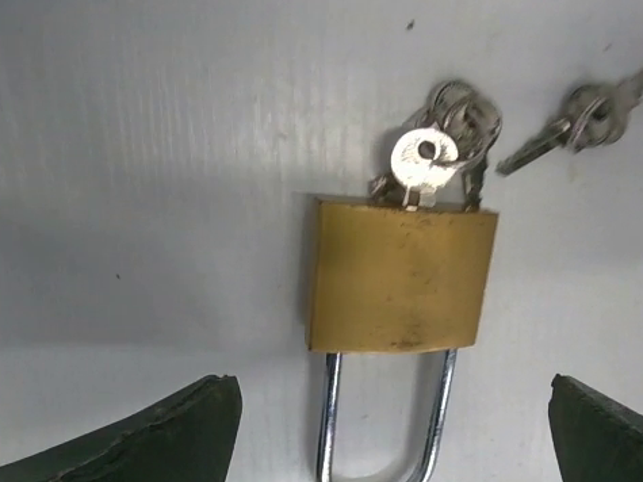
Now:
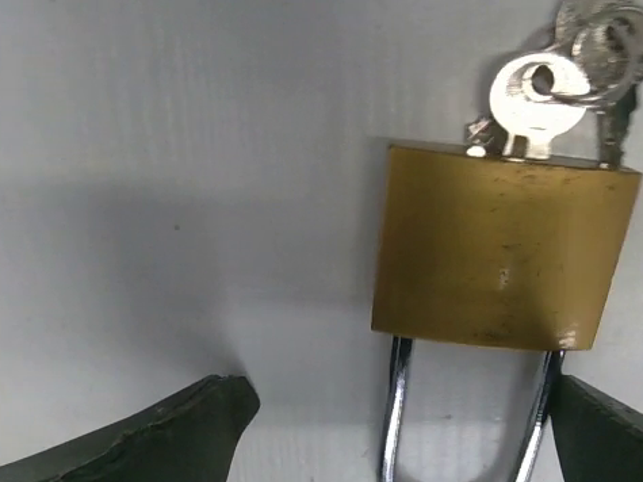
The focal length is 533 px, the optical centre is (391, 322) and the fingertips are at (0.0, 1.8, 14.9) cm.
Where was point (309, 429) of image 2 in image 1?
[245, 446]
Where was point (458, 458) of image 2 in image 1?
[373, 450]
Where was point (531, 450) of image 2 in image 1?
[436, 434]
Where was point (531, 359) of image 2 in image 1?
[428, 359]
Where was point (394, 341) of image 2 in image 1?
[328, 357]
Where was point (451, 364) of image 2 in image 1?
[366, 372]
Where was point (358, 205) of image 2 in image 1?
[288, 247]
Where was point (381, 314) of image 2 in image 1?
[315, 336]
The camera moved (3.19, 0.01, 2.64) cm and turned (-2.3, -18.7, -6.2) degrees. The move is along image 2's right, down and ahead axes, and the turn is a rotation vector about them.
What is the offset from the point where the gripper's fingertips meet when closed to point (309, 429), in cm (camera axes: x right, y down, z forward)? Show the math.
Match in image 1: (245, 446)
Lens distortion: small
With the camera's turn undone = (245, 446) rotated by (2.3, 18.7, 6.2) degrees = (412, 413)
Disparity in x = 412 − 309 = 103 px
Pixels from centre = 412 − 391 = 21 px
Depth = (focal length × move right − pixels from centre × move ahead) ÷ disparity = (533 × 3.19 − 21 × 2.64) ÷ 103 = (1700.27 − 55.44) ÷ 103 = 1644.83 ÷ 103 = 16.0 cm
Right of the camera = (x − centre x) × depth ÷ focal length = (309 − 391) × 16.0 ÷ 533 = -2.5 cm
Down from the camera = (y − centre y) × depth ÷ focal length = (429 − 322) × 16.0 ÷ 533 = 3.2 cm
Offset = (right, down, depth) − fingertips = (-2.5, 3.2, 16.0) − (0.0, 1.8, 14.9) = (-2.5, 1.4, 1.1) cm
Between the fingers? maybe
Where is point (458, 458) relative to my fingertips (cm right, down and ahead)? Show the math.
Match in image 1: (373, 450)
Lens distortion: small
With the camera's turn undone = (373, 450) rotated by (2.3, 18.7, 6.2) degrees = (537, 439)
Disparity in x = 537 − 458 = 79 px
Pixels from centre = 537 − 391 = 146 px
Depth = (focal length × move right − pixels from centre × move ahead) ÷ disparity = (533 × 3.19 − 146 × 2.64) ÷ 79 = (1700.27 − 385.44) ÷ 79 = 1314.83 ÷ 79 = 16.6 cm
Right of the camera = (x − centre x) × depth ÷ focal length = (458 − 391) × 16.6 ÷ 533 = 2.1 cm
Down from the camera = (y − centre y) × depth ÷ focal length = (458 − 322) × 16.6 ÷ 533 = 4.2 cm
Offset = (right, down, depth) − fingertips = (2.1, 4.2, 16.6) − (0.0, 1.8, 14.9) = (2.1, 2.4, 1.7) cm
Between the fingers? no
